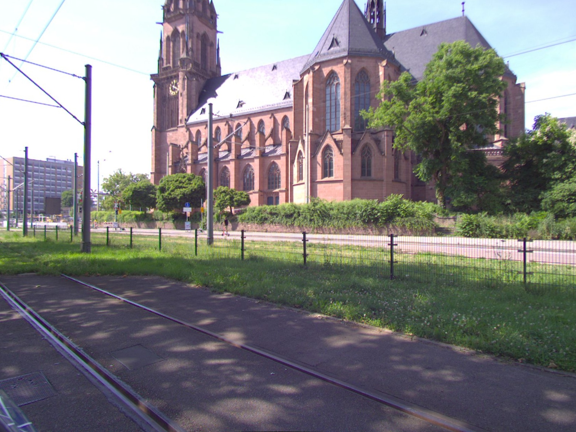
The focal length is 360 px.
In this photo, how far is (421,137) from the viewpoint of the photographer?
3229 cm

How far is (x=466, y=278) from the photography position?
830cm

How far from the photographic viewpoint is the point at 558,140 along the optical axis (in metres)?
29.2

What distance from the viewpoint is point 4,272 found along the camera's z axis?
9668 mm

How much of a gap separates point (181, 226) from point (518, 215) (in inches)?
1592

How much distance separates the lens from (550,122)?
28441mm

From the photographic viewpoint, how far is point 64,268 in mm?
10010

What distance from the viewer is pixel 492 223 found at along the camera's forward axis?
27.7 m

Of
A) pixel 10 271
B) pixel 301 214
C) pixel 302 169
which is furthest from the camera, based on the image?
pixel 302 169

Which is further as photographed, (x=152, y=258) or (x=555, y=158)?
(x=555, y=158)

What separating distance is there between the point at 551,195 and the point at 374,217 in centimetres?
1349

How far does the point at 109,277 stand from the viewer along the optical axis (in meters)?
9.01

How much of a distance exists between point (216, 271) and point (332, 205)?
26752 millimetres

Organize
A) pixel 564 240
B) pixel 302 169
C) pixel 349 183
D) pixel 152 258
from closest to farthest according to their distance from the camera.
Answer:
pixel 152 258, pixel 564 240, pixel 349 183, pixel 302 169

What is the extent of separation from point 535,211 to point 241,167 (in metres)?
43.3

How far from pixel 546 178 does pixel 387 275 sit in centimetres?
3194

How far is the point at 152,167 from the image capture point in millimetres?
77989

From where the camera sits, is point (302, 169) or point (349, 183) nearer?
point (349, 183)

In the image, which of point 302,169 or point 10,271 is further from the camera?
point 302,169

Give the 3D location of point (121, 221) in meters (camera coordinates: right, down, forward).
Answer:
(-29.68, 0.88, 63.28)

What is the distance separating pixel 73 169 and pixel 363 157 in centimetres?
2993

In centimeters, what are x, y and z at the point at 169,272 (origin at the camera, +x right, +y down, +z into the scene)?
(-295, 137, 887)

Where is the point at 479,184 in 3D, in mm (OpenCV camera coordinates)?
(16959, -2711, 32218)
